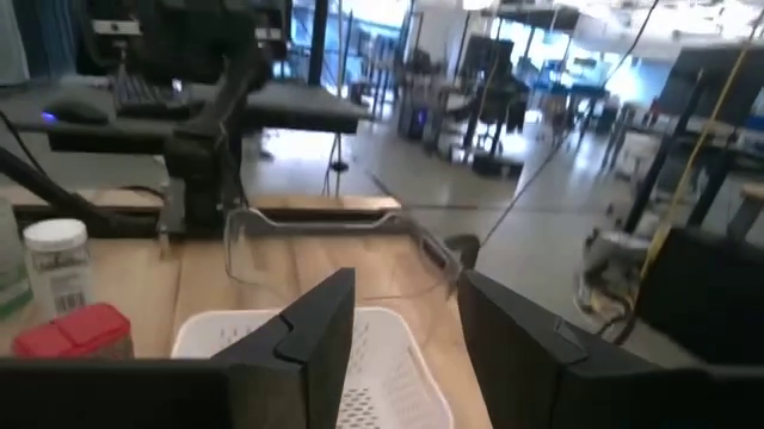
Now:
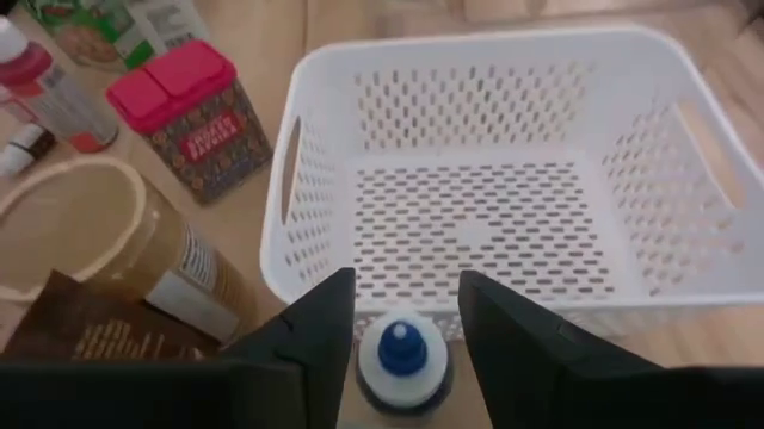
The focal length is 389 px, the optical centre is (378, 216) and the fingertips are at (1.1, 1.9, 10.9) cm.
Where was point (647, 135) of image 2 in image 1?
[399, 367]
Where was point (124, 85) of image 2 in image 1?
[32, 335]
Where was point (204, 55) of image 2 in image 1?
[108, 314]
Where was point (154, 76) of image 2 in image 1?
[63, 329]
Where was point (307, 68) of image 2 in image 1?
[194, 325]
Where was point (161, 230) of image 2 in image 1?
out of view
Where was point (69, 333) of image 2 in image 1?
out of view
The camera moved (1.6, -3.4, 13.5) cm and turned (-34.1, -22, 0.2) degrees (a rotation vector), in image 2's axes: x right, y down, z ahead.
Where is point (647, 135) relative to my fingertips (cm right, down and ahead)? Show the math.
Match in image 1: (399, 367)
Lens distortion: small
With the camera's turn undone = (399, 367) rotated by (34.1, 22, -0.2) degrees = (560, 126)
Shift in x = 560 − 647 = -87 px
Pixels from centre = 560 − 378 = 182 px
Depth = (focal length × move right − pixels from centre × move ahead) / shift = (389 × 1.6 − 182 × 13.5) / (-87) = (622.4 − 2457) / (-87) = -1834.6 / (-87) = 21.1 cm
Right of the camera ≈ 14.8 cm
Down from the camera ≈ -4.5 cm
Offset = (right, down, depth) − fingertips = (14.8, -4.5, 21.1) − (1.1, 1.9, 10.9) = (13.7, -6.4, 10.2) cm
Between the fingers? no
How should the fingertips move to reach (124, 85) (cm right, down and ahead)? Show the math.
Match in image 1: (32, 335)
Lens distortion: small
With the camera's turn undone = (32, 335) rotated by (34.1, 22, -0.2) degrees = (240, 94)
Shift in x = 240 − 124 = 116 px
Pixels from centre = 240 − 378 = -138 px
Depth = (focal length × move right − pixels from centre × move ahead) / shift = (389 × 1.6 − (-138) × 13.5) / 116 = (622.4 − (-1863)) / 116 = 2485.4 / 116 = 21.4 cm
Right of the camera ≈ -14.2 cm
Down from the camera ≈ -7.3 cm
Offset = (right, down, depth) − fingertips = (-14.2, -7.3, 21.4) − (1.1, 1.9, 10.9) = (-15.3, -9.2, 10.5) cm
Between the fingers? no
